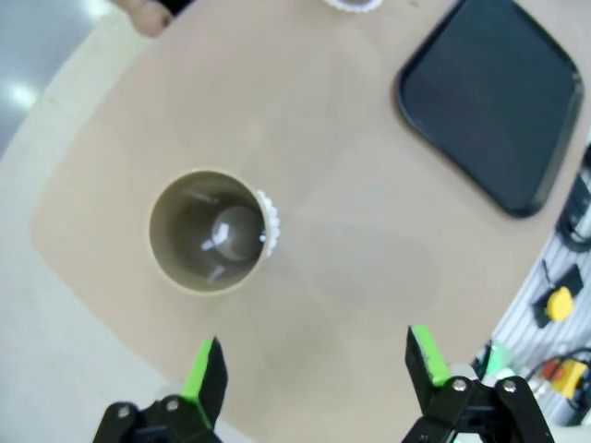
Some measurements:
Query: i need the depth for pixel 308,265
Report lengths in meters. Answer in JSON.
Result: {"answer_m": 0.379}
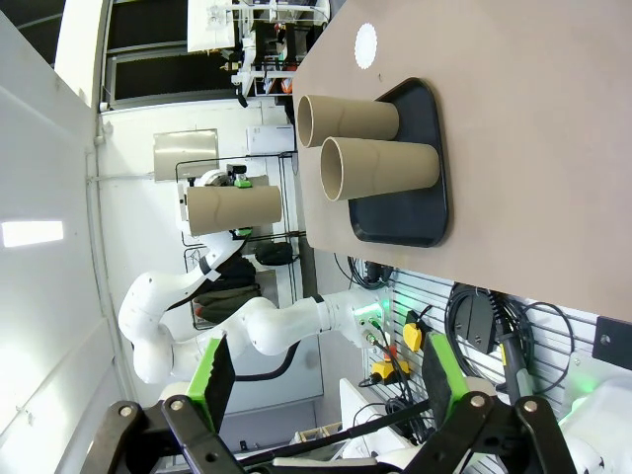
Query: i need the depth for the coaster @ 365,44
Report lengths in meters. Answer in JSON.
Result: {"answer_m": 0.627}
